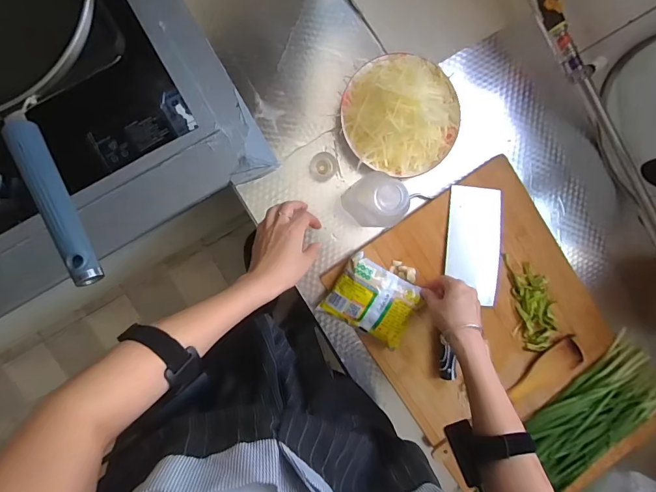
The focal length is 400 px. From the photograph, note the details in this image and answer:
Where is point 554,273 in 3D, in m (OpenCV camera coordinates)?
(0.367, 0.044, 0.653)

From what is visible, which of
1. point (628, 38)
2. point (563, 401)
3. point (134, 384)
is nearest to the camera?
point (134, 384)

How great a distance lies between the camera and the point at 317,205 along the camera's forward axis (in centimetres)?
64.3

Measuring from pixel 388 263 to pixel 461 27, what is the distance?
0.406 m

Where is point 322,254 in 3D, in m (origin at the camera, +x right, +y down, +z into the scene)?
(-0.009, 0.014, 0.646)

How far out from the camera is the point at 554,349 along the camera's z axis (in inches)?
25.77

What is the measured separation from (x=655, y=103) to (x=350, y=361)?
56.5cm

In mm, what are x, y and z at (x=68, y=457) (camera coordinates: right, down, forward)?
(-167, 136, 259)

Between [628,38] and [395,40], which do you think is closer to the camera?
[628,38]

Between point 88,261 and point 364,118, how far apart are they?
15.77 inches

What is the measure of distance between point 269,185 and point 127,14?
329 mm

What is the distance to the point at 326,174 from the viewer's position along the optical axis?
25.04 inches

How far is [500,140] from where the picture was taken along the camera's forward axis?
0.672 meters

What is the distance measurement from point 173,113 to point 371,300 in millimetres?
407

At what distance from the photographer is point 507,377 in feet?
2.168

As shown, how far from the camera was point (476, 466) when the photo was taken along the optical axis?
0.463 m

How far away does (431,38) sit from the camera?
660mm

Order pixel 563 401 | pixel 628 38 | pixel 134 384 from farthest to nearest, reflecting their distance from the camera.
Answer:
pixel 563 401 > pixel 628 38 > pixel 134 384

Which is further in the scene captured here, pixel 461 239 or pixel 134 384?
pixel 461 239

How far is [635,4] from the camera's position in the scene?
50.0 centimetres

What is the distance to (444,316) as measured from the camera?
1.743 ft

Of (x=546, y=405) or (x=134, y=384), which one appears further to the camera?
(x=546, y=405)

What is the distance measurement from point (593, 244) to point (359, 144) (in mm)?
432
